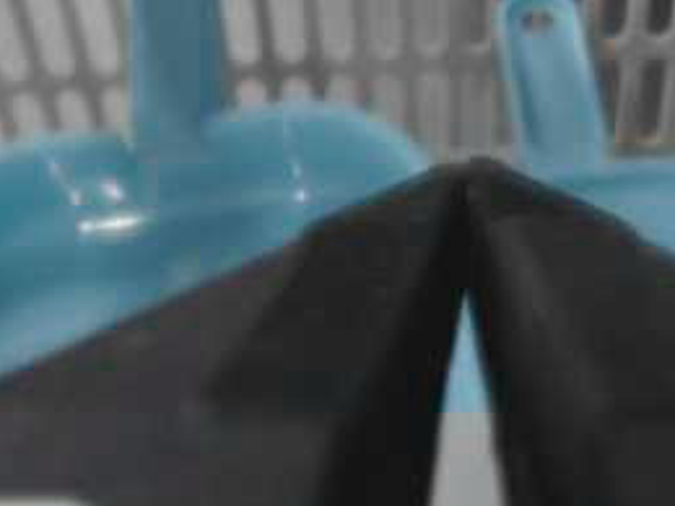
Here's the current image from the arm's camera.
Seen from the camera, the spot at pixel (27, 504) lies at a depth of 0.081 metres.
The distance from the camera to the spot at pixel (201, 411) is 0.089 metres.
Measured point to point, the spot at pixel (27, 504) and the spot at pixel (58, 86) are 0.433 metres apart.
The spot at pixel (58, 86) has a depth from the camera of 0.505 metres.
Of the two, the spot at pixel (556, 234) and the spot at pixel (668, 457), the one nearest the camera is the spot at pixel (668, 457).
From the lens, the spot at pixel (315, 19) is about 0.474 metres away.
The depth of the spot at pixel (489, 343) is 0.141 metres.
